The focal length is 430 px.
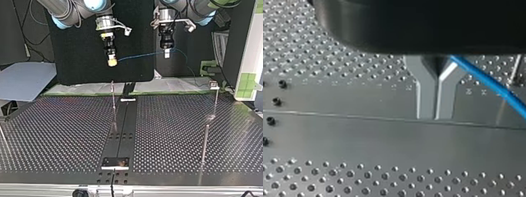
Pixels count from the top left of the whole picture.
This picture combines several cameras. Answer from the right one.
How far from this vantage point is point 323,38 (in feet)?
2.091

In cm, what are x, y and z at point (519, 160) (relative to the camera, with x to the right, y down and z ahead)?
(14.6, 7.3, 50.7)

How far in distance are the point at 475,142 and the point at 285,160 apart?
0.738 feet

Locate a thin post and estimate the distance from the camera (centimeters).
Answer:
(516, 66), 56.4 centimeters

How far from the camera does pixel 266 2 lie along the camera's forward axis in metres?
0.688

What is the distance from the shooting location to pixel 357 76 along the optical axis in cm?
59.0

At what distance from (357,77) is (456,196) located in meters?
0.210

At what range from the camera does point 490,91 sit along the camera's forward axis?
1.883ft

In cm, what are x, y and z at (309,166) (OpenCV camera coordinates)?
(-9.7, 7.8, 50.1)

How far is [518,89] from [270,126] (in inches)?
12.68

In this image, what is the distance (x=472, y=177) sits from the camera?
493mm

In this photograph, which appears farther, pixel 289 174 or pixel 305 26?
pixel 305 26

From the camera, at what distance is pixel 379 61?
0.606 meters

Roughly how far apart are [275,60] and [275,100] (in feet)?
0.242

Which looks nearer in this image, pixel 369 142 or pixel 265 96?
pixel 369 142

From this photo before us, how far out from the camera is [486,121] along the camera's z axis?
542 millimetres

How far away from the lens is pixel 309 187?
1.597 ft

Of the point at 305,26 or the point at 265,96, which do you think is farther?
the point at 305,26
